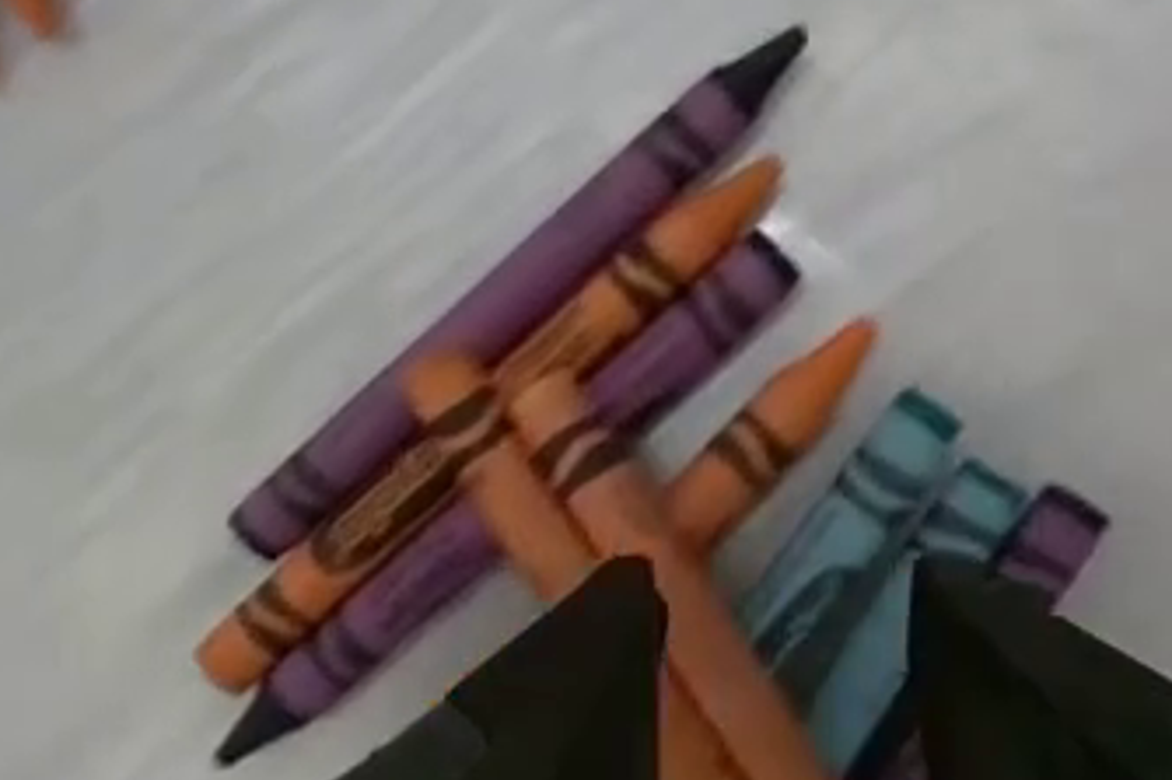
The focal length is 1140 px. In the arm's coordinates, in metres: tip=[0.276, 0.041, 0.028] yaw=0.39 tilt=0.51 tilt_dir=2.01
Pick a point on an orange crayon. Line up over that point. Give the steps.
Orange crayon: pixel (718, 718)
Where the gripper would land: (772, 612)
Error right in the image ≈ -0.006 m
Error up in the image ≈ -0.012 m
Image right, in the arm's axes = (cos(yaw), sin(yaw)) = (cos(0.39), sin(0.39)) = (0.925, 0.380)
Image up, in the arm's axes = (-sin(yaw), cos(yaw)) = (-0.380, 0.925)
Move = error right × image right + error up × image up = -0.006 × (0.925, 0.380) + (-0.012) × (-0.380, 0.925) = (-0.001, -0.013) m
New position = tip + move = (0.276, 0.041) + (-0.001, -0.013) = (0.275, 0.028) m
Length of the move = √((-0.001)² + (-0.013)²) = 0.013 m
Already lined up (within 0.02 m)? 0.013 < 0.02, so yes
